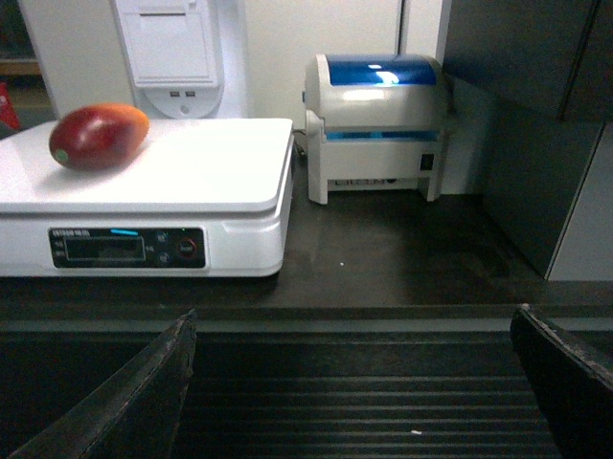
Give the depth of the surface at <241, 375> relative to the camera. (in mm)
It's about 368 mm away.
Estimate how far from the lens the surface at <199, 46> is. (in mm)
The depth is 537 mm.
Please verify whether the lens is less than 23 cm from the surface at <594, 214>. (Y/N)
N
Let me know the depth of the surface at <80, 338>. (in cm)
About 34.4 cm.
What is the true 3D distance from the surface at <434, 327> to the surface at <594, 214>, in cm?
The distance is about 16.3 cm.
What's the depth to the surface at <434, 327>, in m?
That's 0.349 m.
